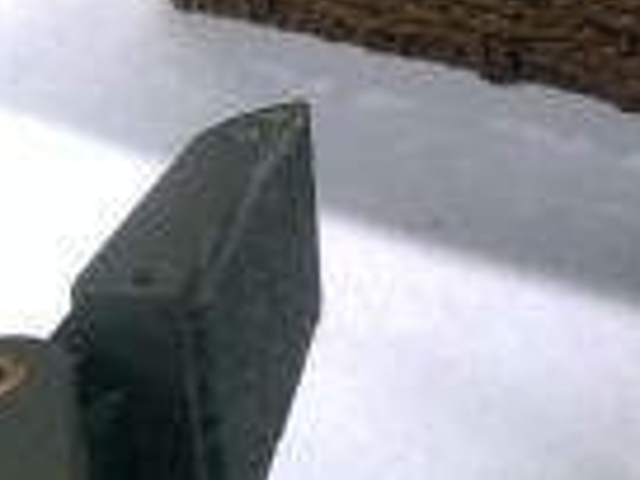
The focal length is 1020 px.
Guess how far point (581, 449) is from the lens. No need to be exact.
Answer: 0.14m
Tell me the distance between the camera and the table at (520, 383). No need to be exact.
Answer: 0.15m
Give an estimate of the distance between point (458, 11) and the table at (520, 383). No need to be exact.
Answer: 0.07m
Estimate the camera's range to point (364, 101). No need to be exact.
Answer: 0.20m
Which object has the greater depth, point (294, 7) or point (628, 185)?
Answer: point (294, 7)
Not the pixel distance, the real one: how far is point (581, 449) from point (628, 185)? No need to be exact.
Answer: 0.05m
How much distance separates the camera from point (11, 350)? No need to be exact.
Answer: 0.07m
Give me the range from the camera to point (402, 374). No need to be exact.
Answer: 0.16m
